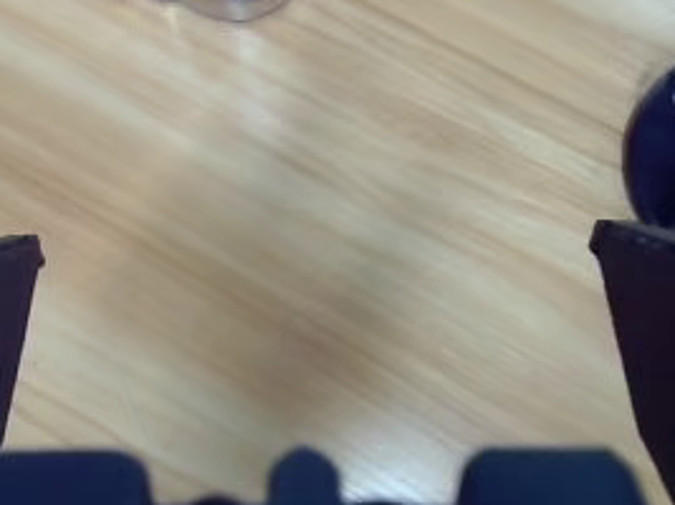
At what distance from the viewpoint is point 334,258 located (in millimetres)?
327

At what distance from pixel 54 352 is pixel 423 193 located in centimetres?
17.4

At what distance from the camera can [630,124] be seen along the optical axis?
34.0 centimetres

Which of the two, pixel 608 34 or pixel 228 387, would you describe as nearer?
pixel 228 387

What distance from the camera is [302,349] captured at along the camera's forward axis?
12.52 inches

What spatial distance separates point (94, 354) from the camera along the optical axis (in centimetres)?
31.4

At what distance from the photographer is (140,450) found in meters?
0.308

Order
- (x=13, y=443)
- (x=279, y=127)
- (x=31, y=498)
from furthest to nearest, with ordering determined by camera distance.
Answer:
(x=279, y=127)
(x=13, y=443)
(x=31, y=498)

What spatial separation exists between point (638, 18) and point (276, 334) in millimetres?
220

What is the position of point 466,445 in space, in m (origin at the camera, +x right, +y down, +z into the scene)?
(0.054, 0.081, 0.314)

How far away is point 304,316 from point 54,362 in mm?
108

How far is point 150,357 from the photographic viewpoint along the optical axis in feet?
1.033

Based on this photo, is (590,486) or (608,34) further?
(608,34)

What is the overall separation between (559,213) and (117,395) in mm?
206

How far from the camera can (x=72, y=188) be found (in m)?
0.328

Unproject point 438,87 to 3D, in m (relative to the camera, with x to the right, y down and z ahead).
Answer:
(0.045, -0.075, 0.345)

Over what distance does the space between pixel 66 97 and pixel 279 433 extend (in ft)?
0.584

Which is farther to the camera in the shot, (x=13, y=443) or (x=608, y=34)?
(x=608, y=34)

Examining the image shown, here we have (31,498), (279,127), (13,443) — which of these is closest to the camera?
(31,498)

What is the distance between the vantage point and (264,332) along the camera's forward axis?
1.046ft

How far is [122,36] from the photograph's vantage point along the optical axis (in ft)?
1.128

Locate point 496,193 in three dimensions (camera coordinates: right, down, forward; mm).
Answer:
(70, -26, 335)

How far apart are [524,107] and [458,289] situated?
89mm
